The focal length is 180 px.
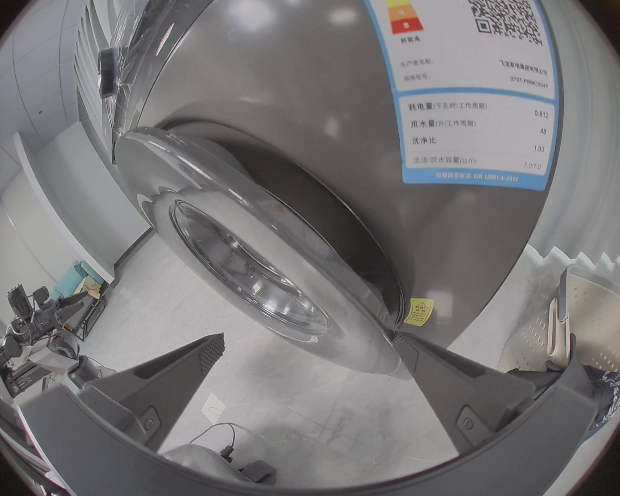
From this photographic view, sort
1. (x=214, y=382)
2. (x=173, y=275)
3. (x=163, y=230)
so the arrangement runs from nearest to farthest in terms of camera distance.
(x=163, y=230), (x=214, y=382), (x=173, y=275)

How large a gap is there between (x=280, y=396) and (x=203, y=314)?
0.643m

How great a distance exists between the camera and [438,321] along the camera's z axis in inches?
5.41

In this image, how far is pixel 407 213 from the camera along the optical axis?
8.4 centimetres

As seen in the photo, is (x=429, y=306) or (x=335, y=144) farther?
(x=429, y=306)

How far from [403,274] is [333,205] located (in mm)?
69

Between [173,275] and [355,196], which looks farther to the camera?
[173,275]

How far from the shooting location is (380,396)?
42.3cm

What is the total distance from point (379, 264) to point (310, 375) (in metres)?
0.587

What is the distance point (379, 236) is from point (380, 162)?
0.045 meters

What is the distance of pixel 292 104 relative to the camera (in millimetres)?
68

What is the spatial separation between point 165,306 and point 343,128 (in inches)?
59.25

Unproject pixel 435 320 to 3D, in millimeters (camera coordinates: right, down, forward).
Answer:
(112, 65, 137)

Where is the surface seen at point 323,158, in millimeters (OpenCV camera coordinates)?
(7, -44, 84)

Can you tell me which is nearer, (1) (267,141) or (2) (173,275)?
(1) (267,141)

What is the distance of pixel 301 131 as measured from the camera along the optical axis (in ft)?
0.250

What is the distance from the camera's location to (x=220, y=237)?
14.59 inches

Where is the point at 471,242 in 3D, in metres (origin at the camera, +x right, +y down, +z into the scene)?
(0.083, -0.003, 0.074)

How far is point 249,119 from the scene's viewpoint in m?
0.082

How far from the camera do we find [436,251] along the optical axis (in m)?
0.090

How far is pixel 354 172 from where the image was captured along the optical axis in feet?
0.267

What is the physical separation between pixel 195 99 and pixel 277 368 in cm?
73.5

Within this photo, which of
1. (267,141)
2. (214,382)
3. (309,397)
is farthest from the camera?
(214,382)
